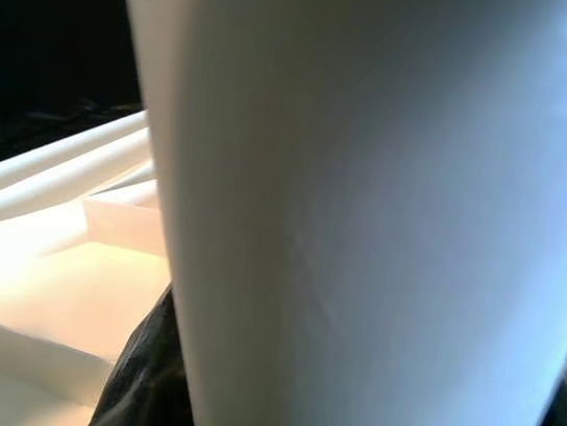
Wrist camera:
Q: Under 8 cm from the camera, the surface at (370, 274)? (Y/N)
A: Y
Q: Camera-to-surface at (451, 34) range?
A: 4.7 cm or so.
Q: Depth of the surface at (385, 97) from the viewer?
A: The surface at (385, 97) sits about 5.0 cm away.
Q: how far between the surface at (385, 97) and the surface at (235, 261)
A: Straight line: 3.1 cm.
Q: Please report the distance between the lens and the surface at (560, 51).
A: It's 4.7 cm away.
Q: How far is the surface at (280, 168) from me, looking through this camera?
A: Roughly 5.4 cm from the viewpoint.
